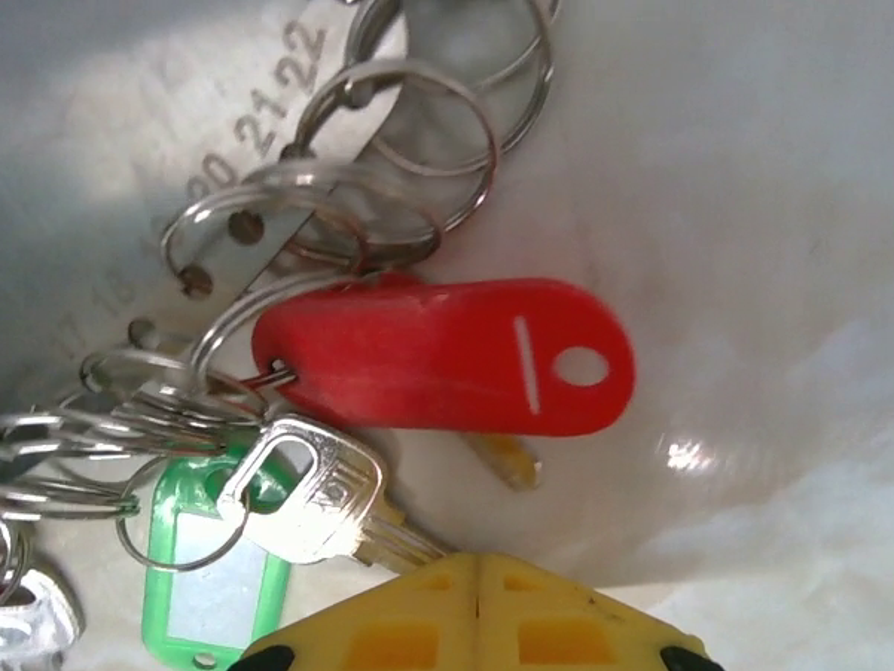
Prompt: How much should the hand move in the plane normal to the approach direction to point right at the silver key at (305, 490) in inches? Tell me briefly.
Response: Just 1.0 inches left and 0.7 inches up.

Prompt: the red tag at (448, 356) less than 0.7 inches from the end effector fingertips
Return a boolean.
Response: false

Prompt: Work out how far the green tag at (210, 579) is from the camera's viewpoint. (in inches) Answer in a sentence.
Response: The green tag at (210, 579) sits about 3.8 inches away.

